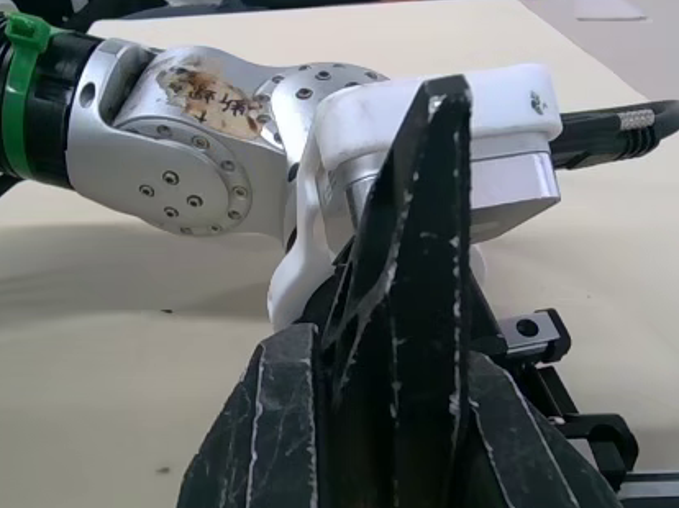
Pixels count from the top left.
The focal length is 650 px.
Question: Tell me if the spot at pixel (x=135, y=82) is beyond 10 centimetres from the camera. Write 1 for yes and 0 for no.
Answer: 1

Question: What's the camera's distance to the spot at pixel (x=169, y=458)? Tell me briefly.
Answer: Roughly 18.8 centimetres from the viewpoint.

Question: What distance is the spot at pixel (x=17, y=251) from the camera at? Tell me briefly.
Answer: Roughly 28.3 centimetres from the viewpoint.

